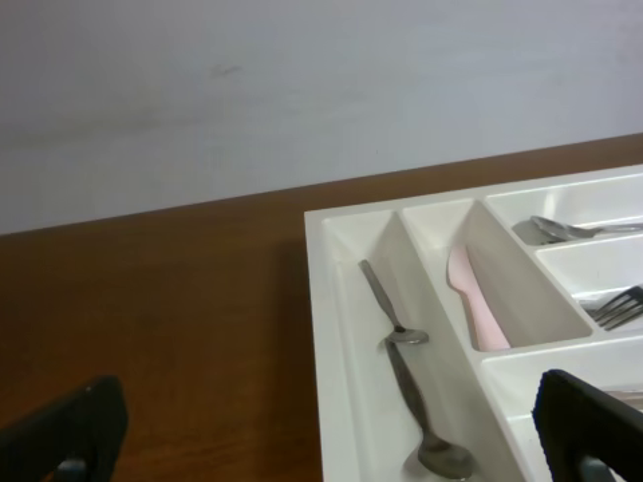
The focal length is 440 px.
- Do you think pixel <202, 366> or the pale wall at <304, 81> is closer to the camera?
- Pixel <202, 366>
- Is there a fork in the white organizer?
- Yes, at the right side.
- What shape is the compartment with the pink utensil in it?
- Roughly rectangular
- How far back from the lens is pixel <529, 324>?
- Approx. 0.320 metres
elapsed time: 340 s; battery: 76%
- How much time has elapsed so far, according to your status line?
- So far, 340 seconds have elapsed.
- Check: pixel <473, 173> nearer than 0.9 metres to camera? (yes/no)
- Yes
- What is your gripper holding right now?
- My gripper isn't holding anything.
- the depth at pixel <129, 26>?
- Approx. 0.525 metres
